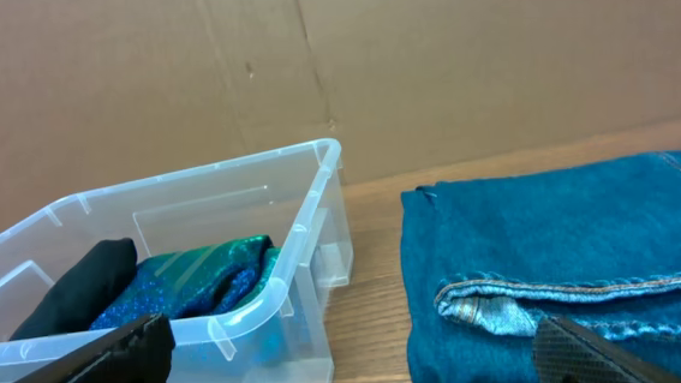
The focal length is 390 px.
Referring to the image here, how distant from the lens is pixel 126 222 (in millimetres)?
518

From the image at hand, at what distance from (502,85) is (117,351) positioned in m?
0.593

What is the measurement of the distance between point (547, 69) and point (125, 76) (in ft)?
2.094

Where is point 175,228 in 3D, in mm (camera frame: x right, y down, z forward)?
(-212, 48, 509)

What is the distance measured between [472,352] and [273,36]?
49.7 centimetres

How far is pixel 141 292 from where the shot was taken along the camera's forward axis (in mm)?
391

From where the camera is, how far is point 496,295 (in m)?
0.252

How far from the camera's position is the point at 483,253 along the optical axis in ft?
0.941

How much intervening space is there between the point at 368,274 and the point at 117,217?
13.44 inches

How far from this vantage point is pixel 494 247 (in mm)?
298

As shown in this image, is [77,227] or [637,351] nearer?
[637,351]

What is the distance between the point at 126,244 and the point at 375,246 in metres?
0.286

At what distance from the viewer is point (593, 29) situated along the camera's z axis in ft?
1.705

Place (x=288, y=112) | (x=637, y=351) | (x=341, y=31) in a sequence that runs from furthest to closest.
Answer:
(x=288, y=112), (x=341, y=31), (x=637, y=351)

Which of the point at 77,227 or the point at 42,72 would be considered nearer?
the point at 77,227

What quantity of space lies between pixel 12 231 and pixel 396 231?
1.447 ft

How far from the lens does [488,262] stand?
0.277 meters

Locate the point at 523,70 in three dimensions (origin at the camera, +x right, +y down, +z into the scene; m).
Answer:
(0.263, -0.175, 0.551)

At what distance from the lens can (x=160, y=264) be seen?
437mm

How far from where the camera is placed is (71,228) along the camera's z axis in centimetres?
50.8

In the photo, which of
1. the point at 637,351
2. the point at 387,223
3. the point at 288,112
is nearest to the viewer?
the point at 637,351

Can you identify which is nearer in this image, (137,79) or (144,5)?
(144,5)

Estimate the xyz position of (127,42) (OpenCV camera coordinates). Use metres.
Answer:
(-0.322, -0.226, 0.596)
